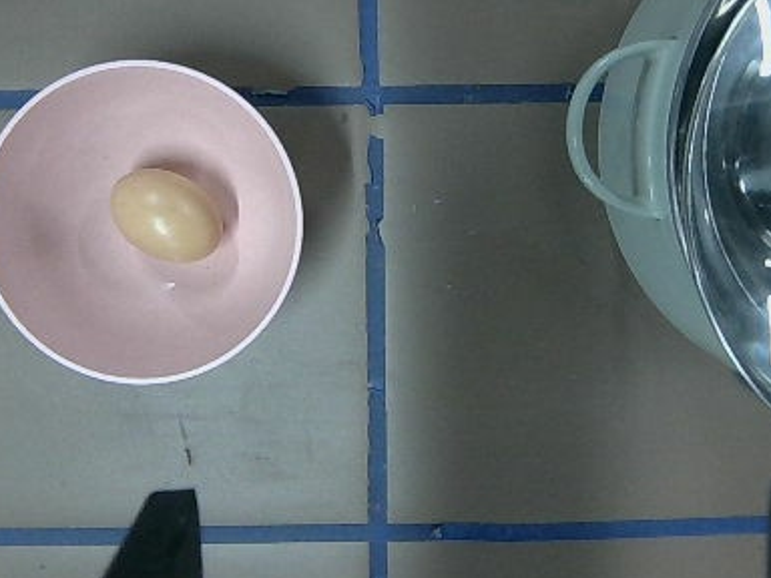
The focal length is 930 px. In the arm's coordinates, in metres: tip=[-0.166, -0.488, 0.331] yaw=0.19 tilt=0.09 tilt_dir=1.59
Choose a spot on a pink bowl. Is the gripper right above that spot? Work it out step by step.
Pink bowl: at (121, 314)
Going straight down, the gripper lands at: (424, 266)
Offset right in the picture ≈ -0.154 m
Offset up in the picture ≈ -0.016 m
Picture right, in the arm's axes = (cos(yaw), sin(yaw)) = (cos(0.19), sin(0.19)) = (0.982, 0.189)
Picture up, in the arm's axes = (-sin(yaw), cos(yaw)) = (-0.189, 0.982)
Move = offset right × picture right + offset up × picture up = -0.154 × (0.982, 0.189) + (-0.016) × (-0.189, 0.982) = (-0.148, -0.045) m
Target = tip + move = (-0.166, -0.488) + (-0.148, -0.045) = (-0.314, -0.533) m
Length of the move = √((-0.148)² + (-0.045)²) = 0.155 m
Lined up (within 0.02 m)? 0.155 ≥ 0.02, so no
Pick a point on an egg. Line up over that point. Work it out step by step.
Egg: at (165, 213)
Going straight down, the gripper lands at: (424, 266)
Offset right in the picture ≈ -0.127 m
Offset up in the picture ≈ 0.034 m
Picture right, in the arm's axes = (cos(yaw), sin(yaw)) = (cos(0.19), sin(0.19)) = (0.982, 0.189)
Picture up, in the arm's axes = (-sin(yaw), cos(yaw)) = (-0.189, 0.982)
Move = offset right × picture right + offset up × picture up = -0.127 × (0.982, 0.189) + 0.034 × (-0.189, 0.982) = (-0.131, 0.009) m
Target = tip + move = (-0.166, -0.488) + (-0.131, 0.009) = (-0.297, -0.479) m
Length of the move = √((-0.131)² + 0.009²) = 0.131 m
Lined up before moving (within 0.02 m)? 0.131 ≥ 0.02, so no
